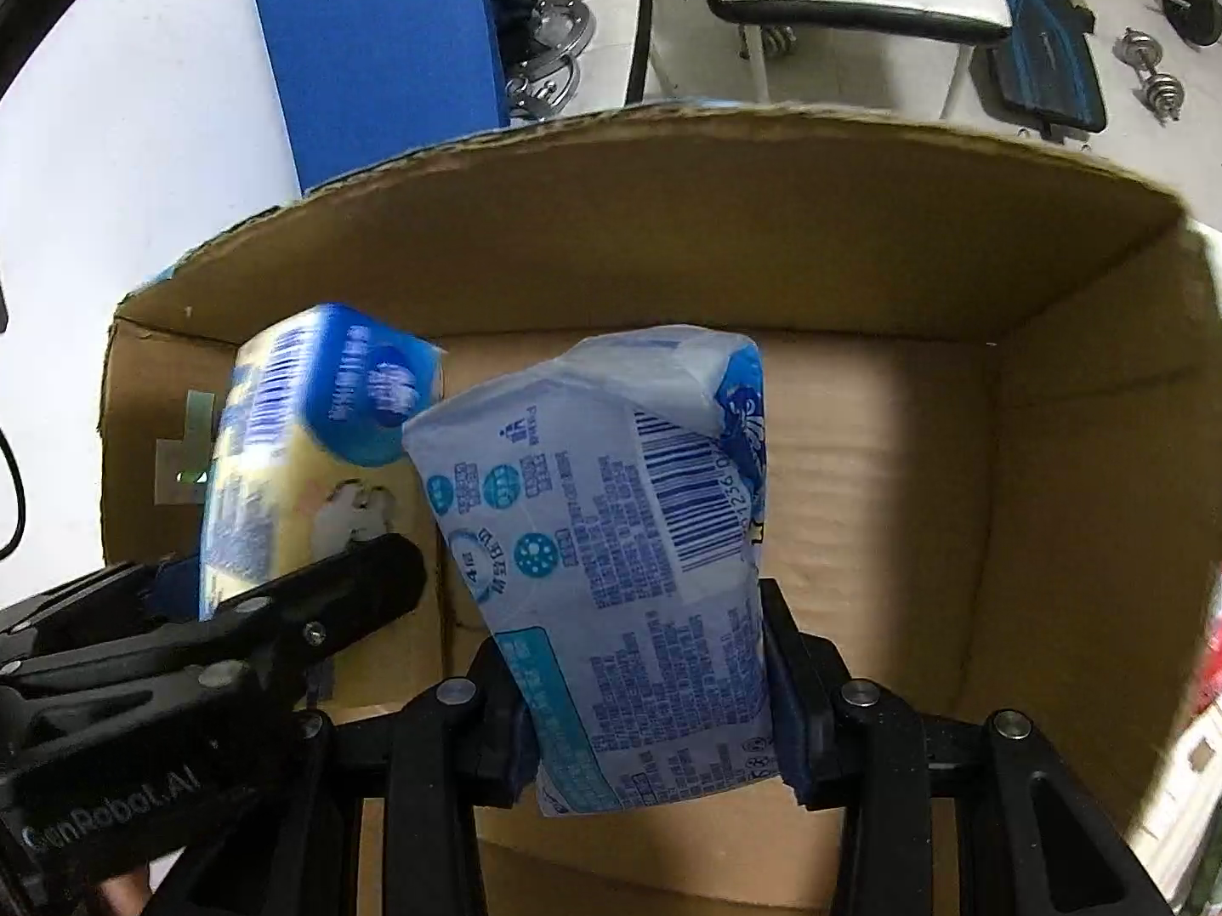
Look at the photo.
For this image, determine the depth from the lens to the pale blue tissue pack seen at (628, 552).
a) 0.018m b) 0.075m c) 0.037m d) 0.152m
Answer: b) 0.075m
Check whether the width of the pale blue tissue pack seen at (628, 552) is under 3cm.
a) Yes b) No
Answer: b) No
